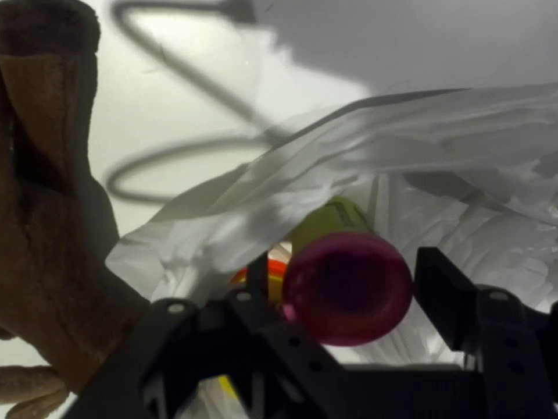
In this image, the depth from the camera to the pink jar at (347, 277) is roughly 167 millimetres.
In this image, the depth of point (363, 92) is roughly 189 millimetres.
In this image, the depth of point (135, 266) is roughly 188 millimetres.
